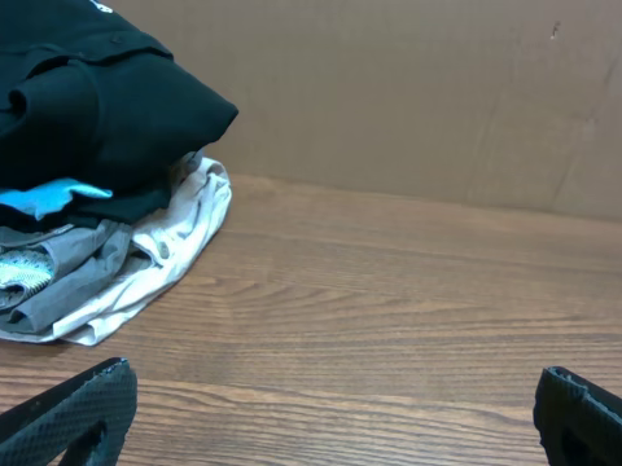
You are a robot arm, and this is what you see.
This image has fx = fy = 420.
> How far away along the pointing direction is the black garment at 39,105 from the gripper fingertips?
0.193 m
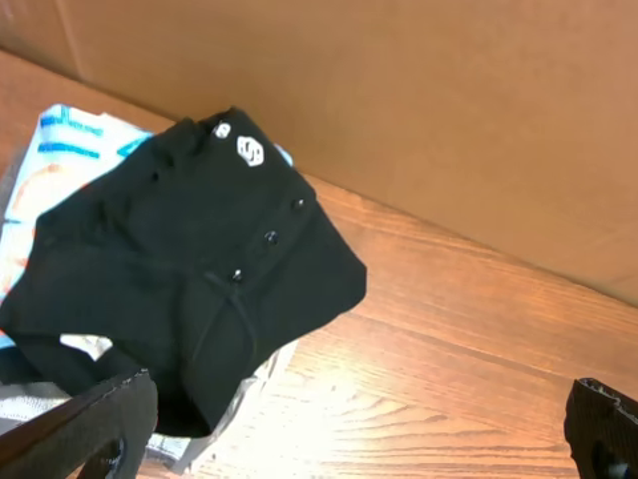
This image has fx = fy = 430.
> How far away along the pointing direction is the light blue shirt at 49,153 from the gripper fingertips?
0.247 m
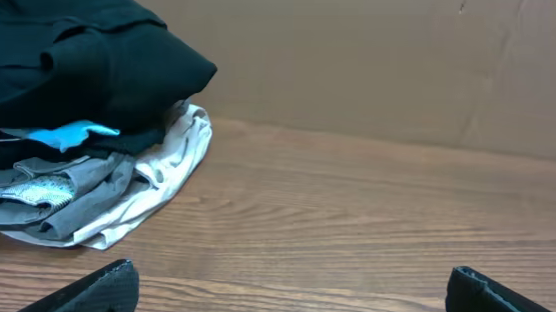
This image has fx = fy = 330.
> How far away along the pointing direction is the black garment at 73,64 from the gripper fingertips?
0.201 m
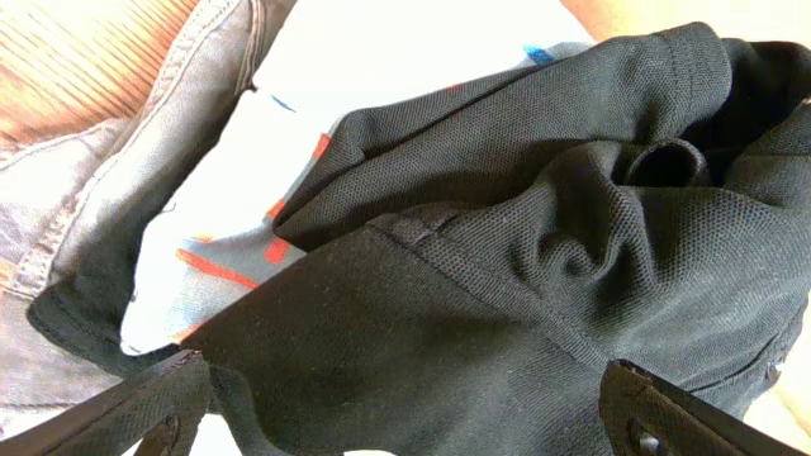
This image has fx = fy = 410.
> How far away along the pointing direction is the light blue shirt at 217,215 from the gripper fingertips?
0.046 m
